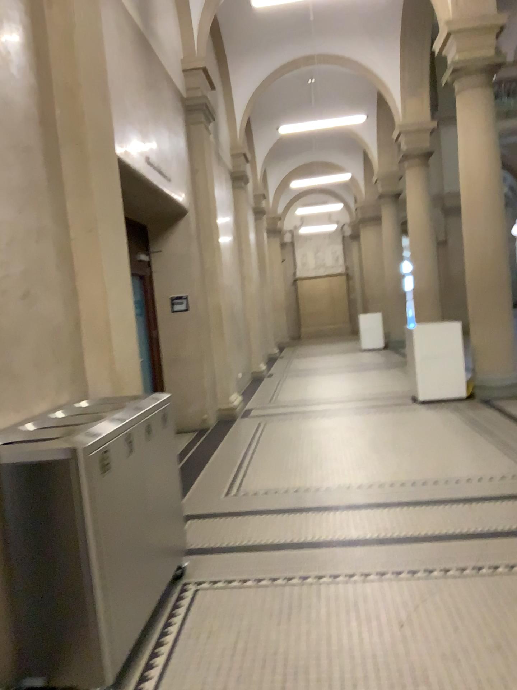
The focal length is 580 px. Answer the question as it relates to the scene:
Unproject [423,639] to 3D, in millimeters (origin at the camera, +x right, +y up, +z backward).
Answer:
(680, -1231, -2408)

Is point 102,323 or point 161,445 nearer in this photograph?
point 161,445

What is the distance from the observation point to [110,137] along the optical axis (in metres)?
3.82

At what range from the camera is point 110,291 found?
11.6ft

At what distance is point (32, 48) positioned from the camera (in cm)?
316

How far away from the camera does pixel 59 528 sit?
2061 millimetres

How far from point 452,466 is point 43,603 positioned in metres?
3.39

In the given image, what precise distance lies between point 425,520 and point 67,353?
2.42m

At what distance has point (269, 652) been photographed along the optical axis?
241 cm

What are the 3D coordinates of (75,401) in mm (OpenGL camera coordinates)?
(-1043, -332, -3275)

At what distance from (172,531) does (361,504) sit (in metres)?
1.58

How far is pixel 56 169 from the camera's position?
11.2 ft

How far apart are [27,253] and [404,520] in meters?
2.74

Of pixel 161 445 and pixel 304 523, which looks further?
pixel 304 523

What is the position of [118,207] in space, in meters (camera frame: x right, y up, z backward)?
(-0.91, 0.87, -3.73)

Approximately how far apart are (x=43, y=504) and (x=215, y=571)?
4.65 ft

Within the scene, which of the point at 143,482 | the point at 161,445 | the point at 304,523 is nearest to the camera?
the point at 143,482

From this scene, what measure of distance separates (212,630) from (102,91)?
3249mm

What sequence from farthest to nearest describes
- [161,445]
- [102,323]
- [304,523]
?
1. [304,523]
2. [102,323]
3. [161,445]

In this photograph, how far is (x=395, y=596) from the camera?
2.78 m

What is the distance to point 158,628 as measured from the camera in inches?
102

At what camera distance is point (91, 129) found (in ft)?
11.9

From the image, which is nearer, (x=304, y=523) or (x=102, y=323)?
(x=102, y=323)
